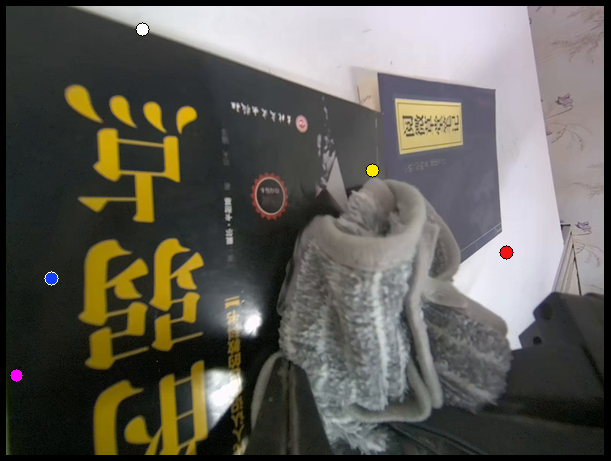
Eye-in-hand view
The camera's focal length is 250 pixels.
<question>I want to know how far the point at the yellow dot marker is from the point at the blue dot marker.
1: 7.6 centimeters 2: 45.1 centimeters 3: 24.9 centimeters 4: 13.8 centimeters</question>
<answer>4</answer>
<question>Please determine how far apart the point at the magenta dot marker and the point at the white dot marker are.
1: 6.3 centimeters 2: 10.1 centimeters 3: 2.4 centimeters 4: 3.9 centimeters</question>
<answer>2</answer>
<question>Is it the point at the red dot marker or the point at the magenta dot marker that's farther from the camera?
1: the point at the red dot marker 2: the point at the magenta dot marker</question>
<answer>1</answer>
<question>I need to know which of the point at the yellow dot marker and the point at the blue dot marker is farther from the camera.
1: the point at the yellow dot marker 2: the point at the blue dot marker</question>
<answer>1</answer>
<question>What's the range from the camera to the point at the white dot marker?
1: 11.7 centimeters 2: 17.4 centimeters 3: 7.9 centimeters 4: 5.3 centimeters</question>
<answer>3</answer>
